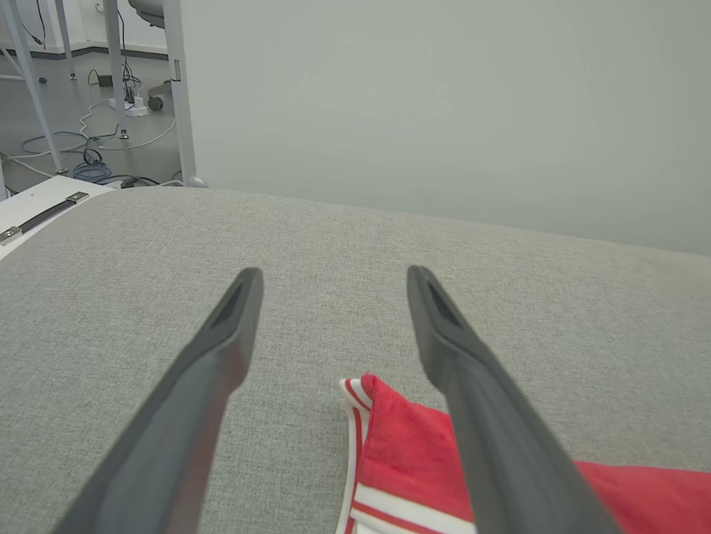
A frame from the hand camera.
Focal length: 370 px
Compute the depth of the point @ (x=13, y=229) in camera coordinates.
approximately 0.596 m

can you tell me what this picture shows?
a two-fingered gripper is held above a grey surface with a red and white striped piece of fabric on it, with a pale panel and some cables on the floor behind.

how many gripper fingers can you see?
there are two gripper fingers.

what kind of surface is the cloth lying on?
it's lying on a grey, fabric-like surface.

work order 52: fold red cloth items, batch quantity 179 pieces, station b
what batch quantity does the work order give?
the batch quantity is 179 pieces.

